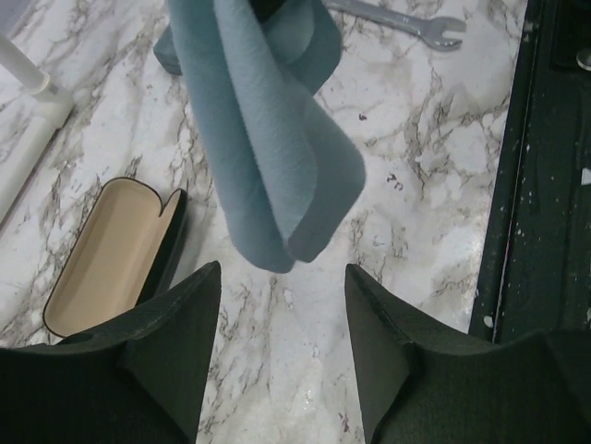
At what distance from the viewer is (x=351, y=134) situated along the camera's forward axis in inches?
15.04

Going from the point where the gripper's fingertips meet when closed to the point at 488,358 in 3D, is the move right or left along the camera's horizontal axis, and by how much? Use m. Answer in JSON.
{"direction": "right", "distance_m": 0.029}

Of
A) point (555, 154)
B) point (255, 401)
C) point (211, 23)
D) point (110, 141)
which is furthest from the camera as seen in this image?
point (110, 141)

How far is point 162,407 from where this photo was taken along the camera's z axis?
8.4cm

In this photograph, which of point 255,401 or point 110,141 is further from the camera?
point 110,141

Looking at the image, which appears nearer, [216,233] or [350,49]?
[216,233]

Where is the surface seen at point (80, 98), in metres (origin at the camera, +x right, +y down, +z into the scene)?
(-0.289, -0.170, 0.476)

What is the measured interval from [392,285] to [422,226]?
6.2 centimetres

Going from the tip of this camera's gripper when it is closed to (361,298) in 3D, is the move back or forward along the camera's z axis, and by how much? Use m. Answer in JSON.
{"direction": "back", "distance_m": 0.041}

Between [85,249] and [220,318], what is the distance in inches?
5.81

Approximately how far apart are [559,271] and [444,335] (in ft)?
0.951

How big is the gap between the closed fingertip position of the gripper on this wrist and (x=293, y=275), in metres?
0.190

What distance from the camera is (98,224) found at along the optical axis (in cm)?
35.4

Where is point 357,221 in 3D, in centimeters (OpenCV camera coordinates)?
(5.6, -0.5, 34.5)

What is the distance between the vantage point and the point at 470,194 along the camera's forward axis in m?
0.335

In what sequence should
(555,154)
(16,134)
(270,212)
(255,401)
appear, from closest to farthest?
(270,212) → (255,401) → (555,154) → (16,134)

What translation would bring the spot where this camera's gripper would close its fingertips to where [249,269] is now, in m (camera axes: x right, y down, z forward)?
(-0.040, 0.022, 0.198)

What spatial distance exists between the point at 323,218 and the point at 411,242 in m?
0.237

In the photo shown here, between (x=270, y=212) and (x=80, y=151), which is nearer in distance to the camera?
(x=270, y=212)

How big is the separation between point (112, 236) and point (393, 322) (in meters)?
0.348

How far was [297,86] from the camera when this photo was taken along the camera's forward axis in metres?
0.095

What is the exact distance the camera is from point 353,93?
15.78 inches

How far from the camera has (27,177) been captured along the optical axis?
43.2 centimetres

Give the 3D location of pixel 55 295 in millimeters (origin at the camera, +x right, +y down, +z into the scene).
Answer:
(-218, 62, 321)

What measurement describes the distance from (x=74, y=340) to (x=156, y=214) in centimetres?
32.9

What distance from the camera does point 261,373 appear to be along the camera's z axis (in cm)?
31.0

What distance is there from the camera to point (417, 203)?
1.120 feet
